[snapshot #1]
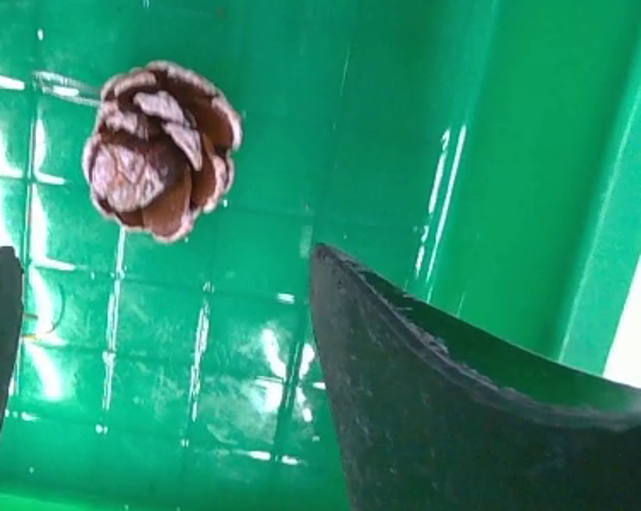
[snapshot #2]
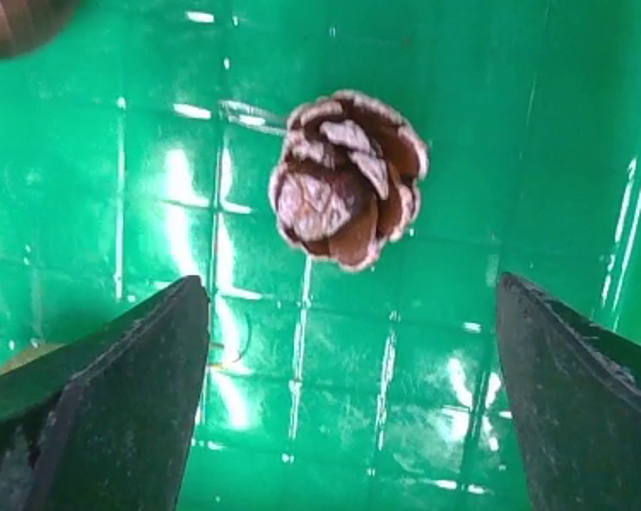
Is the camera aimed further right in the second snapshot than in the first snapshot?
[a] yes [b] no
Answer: [b] no
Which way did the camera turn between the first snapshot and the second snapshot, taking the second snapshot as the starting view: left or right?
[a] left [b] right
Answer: [b] right
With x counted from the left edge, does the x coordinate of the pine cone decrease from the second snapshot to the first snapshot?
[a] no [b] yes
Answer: [b] yes
